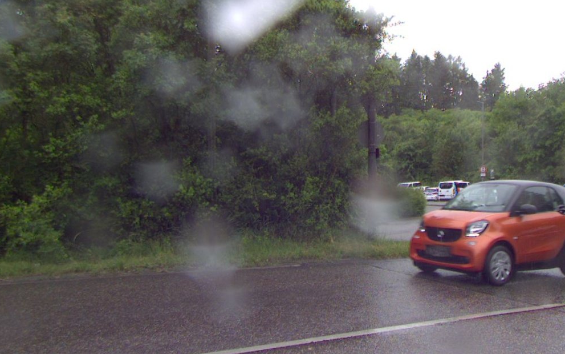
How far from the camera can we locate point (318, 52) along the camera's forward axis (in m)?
10.5

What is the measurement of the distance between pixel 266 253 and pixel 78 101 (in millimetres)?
4014

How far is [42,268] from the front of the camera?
326 inches

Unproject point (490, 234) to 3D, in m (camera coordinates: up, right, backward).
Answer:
(-0.88, 3.31, -8.71)

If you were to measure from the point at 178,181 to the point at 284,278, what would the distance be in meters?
2.87

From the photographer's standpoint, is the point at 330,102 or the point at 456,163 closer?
the point at 330,102

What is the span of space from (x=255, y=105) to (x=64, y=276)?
4.69m

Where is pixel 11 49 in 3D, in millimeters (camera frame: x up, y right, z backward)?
(2251, -4976, -10760)

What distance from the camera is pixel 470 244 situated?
895cm

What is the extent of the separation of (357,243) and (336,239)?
1.50 ft

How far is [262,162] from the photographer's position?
38.5 feet

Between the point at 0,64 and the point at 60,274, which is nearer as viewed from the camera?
the point at 60,274

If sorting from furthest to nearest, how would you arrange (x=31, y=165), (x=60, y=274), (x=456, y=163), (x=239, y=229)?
(x=456, y=163)
(x=239, y=229)
(x=31, y=165)
(x=60, y=274)

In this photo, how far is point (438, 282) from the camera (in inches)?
350

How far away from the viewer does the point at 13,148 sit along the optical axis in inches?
405

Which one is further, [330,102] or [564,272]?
[330,102]

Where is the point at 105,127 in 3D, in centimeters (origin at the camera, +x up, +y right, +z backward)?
(85, -315, -1031)

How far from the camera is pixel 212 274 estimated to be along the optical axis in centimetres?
957

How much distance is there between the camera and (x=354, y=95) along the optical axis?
39.1ft

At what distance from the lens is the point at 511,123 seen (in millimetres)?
67167

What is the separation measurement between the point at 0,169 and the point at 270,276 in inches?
205

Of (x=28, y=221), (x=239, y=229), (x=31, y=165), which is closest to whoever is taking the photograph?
(x=28, y=221)

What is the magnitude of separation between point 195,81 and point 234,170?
88.0 inches
